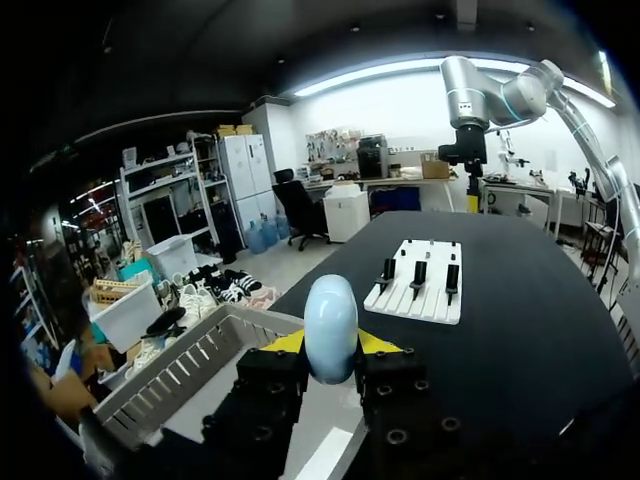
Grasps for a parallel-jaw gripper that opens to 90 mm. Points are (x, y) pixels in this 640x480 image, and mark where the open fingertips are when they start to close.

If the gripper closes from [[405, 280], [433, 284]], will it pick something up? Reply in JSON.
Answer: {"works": true}

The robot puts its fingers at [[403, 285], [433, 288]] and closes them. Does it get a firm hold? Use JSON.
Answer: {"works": true}

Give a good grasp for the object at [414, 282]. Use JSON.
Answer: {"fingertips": [[407, 283], [430, 286]]}

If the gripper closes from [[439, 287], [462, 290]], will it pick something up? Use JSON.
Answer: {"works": true}

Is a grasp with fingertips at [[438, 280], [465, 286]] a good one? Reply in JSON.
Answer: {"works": true}

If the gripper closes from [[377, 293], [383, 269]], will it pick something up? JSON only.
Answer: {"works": true}

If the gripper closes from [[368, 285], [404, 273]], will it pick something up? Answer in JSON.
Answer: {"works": true}

